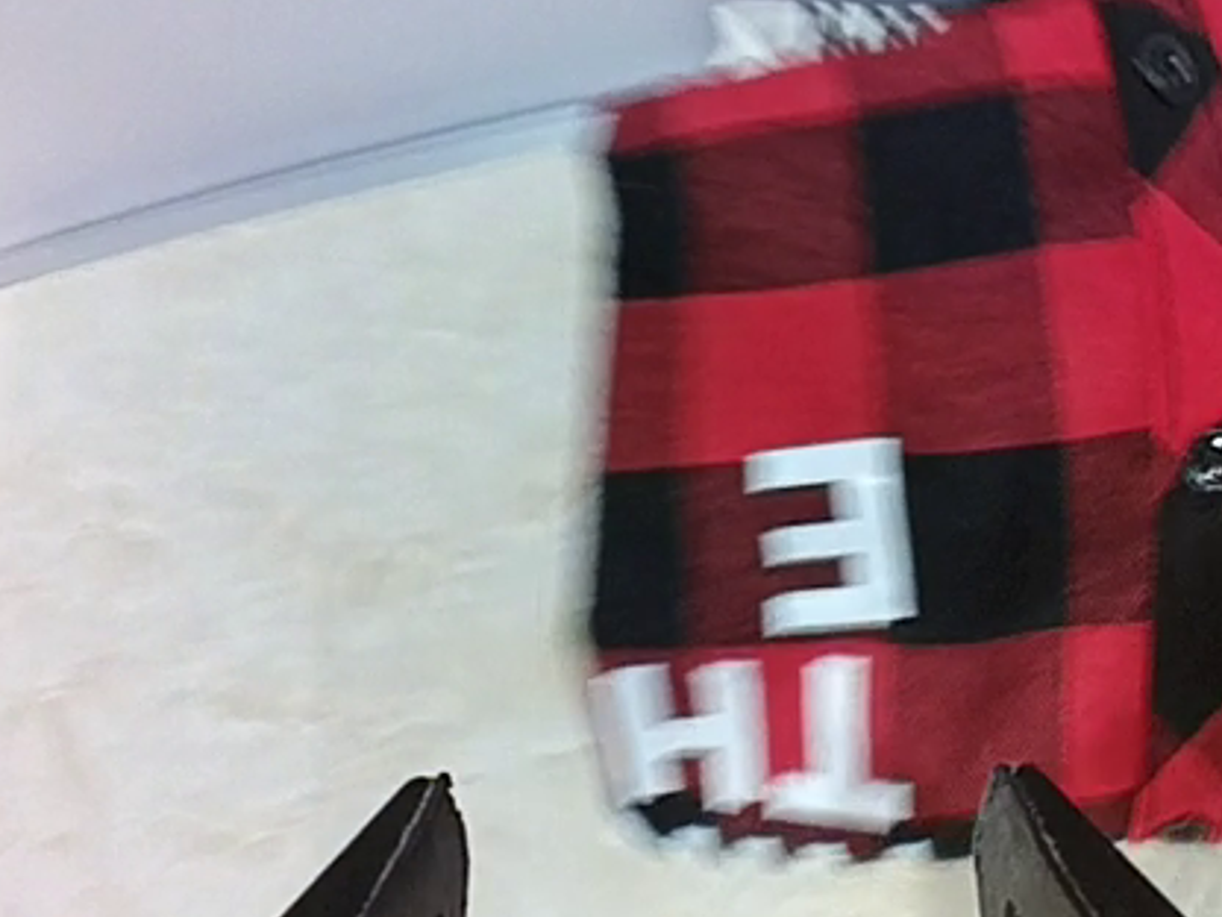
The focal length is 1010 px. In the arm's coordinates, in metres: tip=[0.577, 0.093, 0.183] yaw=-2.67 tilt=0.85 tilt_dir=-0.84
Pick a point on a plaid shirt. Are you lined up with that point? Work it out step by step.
Plaid shirt: pixel (1088, 462)
Spot straight below the gripper: (866, 757)
Gap right in the image: about 0.047 m
Gap up in the image: about 0.052 m
Image right, in the arm's axes = (cos(yaw), sin(yaw)) = (cos(-2.67), sin(-2.67)) = (-0.891, -0.454)
Image up, in the arm's axes = (-sin(yaw), cos(yaw)) = (0.454, -0.891)
Move = gap right * image right + gap up * image up = 0.047 * (-0.891, -0.454) + 0.052 * (0.454, -0.891) = (-0.018, -0.068) m
New position = tip + move = (0.577, 0.093) + (-0.018, -0.068) = (0.559, 0.025) m
Distance to move = sqrt((-0.018)^2 + (-0.068)^2) = 0.070 m
Lined up (within 0.02 m)? 0.070 >= 0.02, so no
